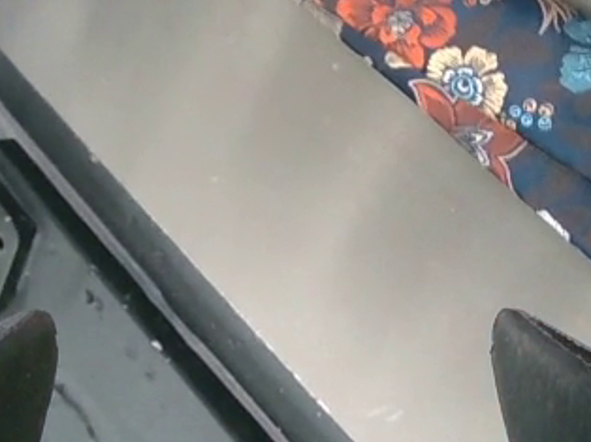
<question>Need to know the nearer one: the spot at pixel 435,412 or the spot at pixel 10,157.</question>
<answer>the spot at pixel 435,412</answer>
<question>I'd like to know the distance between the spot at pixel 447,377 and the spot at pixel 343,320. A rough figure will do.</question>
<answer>4 cm</answer>
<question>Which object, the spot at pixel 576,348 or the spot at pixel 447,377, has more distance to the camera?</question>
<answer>the spot at pixel 447,377</answer>
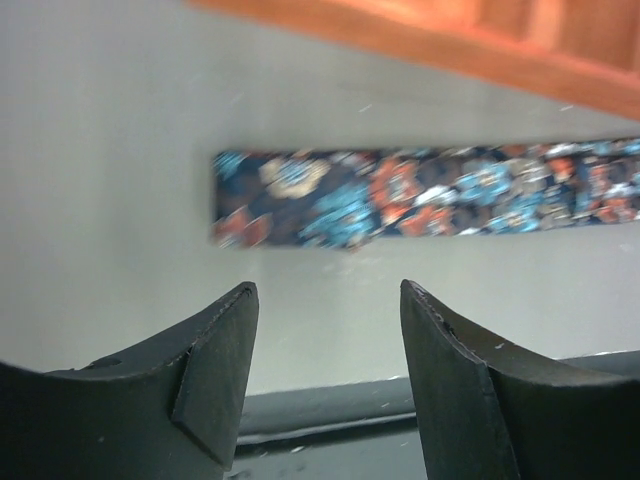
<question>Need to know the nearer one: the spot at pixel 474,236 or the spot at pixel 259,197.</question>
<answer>the spot at pixel 259,197</answer>
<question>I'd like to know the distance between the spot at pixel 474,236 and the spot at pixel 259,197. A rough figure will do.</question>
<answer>16 cm</answer>
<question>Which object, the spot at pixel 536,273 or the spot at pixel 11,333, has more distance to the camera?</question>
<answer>the spot at pixel 536,273</answer>
